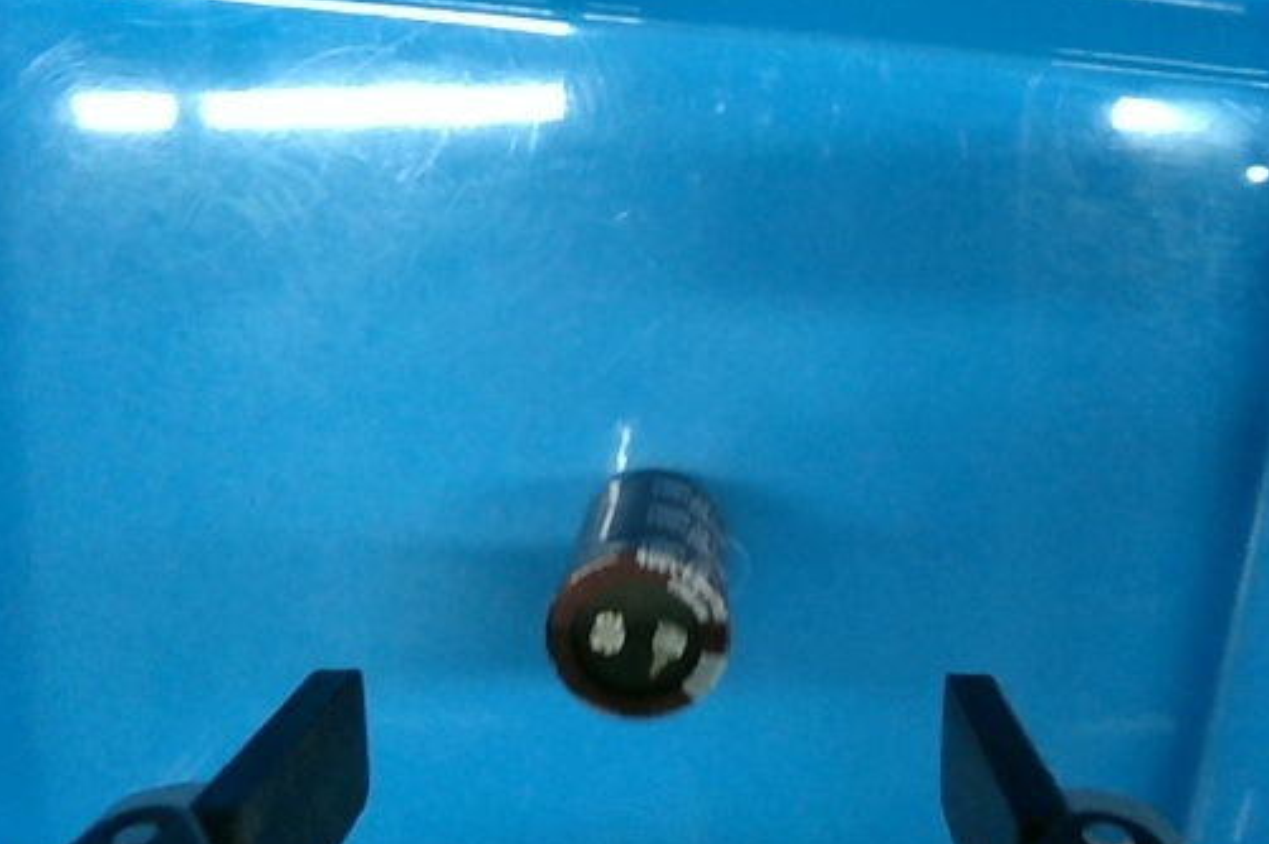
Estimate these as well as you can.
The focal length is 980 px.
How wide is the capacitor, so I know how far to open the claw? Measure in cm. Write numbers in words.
Three centimetres.

